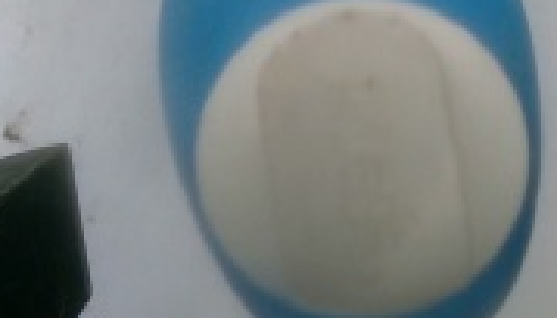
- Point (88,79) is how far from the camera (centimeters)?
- 26 cm
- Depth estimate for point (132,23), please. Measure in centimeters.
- 25 cm
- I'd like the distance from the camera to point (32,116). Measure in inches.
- 10 in
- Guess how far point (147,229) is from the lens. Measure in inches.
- 11 in
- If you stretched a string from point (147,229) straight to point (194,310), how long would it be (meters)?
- 0.04 m
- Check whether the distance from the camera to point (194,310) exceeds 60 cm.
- no
